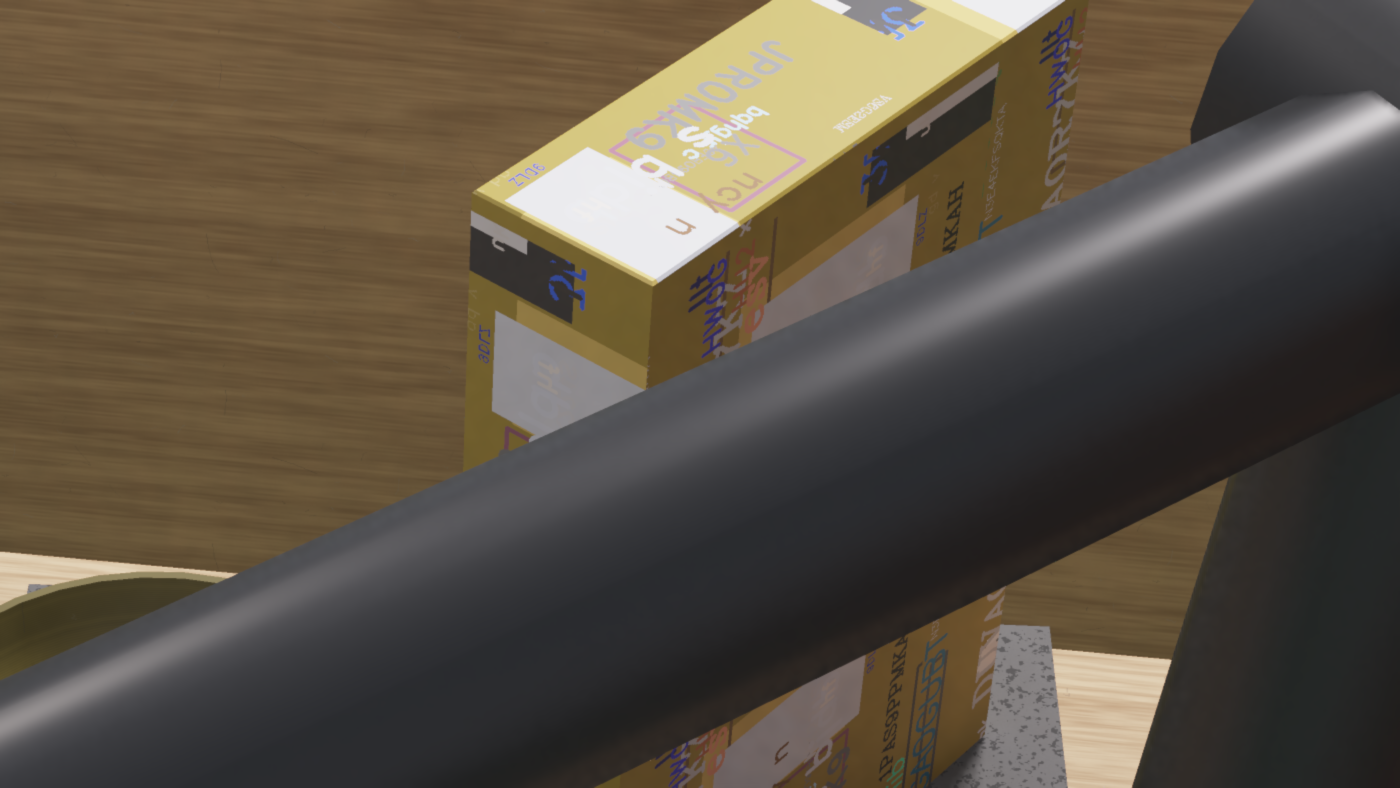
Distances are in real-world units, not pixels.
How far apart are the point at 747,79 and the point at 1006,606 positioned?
75.5 cm

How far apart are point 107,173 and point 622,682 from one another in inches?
42.12

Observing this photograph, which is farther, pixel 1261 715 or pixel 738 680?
pixel 1261 715

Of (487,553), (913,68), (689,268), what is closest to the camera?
(487,553)

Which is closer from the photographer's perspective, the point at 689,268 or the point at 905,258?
the point at 689,268

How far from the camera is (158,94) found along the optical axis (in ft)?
5.375

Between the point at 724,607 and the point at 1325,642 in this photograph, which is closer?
the point at 724,607

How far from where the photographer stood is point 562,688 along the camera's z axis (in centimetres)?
62.5

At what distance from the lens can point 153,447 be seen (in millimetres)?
1753

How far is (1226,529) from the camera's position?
76.2 cm

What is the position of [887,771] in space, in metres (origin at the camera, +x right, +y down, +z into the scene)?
(0.058, 0.117, 1.225)

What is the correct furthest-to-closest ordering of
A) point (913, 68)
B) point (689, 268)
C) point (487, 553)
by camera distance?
point (913, 68) → point (689, 268) → point (487, 553)

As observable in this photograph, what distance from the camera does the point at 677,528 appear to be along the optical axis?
63.4 cm

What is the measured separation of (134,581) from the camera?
123.3cm

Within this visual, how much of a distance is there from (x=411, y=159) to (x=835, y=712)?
53.7cm

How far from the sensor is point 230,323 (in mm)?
1708

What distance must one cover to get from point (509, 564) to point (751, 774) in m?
0.528

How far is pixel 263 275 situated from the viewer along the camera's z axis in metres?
1.691

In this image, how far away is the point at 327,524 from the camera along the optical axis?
1.773 meters

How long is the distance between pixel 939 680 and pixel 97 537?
65.8 centimetres

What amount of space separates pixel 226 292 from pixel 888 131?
70.3cm

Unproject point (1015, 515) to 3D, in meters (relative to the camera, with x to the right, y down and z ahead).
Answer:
(0.052, 0.020, 0.659)

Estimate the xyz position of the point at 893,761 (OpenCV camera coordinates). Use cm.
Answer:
(6.0, 11.4, 122.5)
